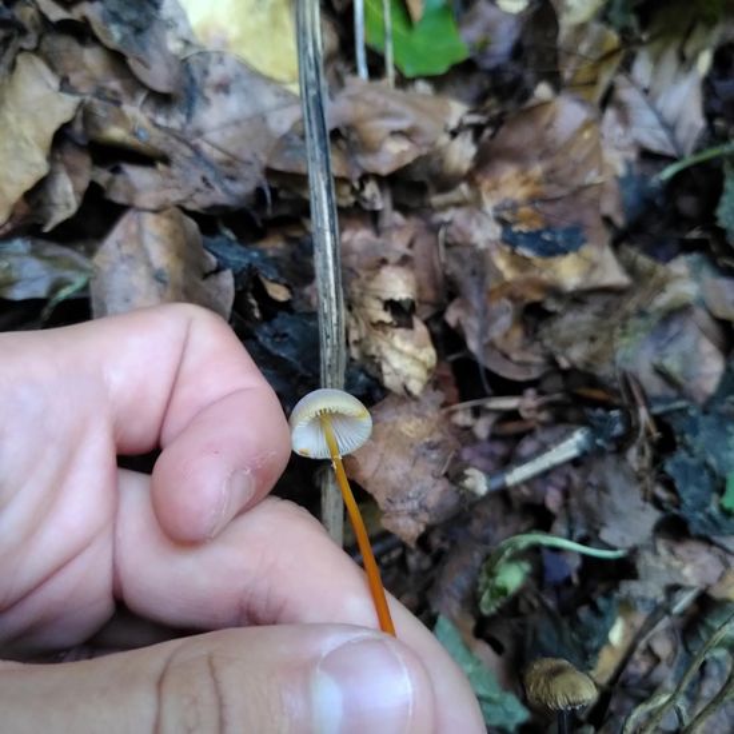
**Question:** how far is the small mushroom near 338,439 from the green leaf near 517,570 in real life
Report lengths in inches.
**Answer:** 1.8 inches

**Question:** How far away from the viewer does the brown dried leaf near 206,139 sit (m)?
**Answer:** 0.230 metres

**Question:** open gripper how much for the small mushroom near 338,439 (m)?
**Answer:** 0.012 metres

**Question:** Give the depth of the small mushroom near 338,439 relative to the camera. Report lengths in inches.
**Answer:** 8.0 inches

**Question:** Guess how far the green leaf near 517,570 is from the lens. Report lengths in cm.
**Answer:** 21.7 centimetres

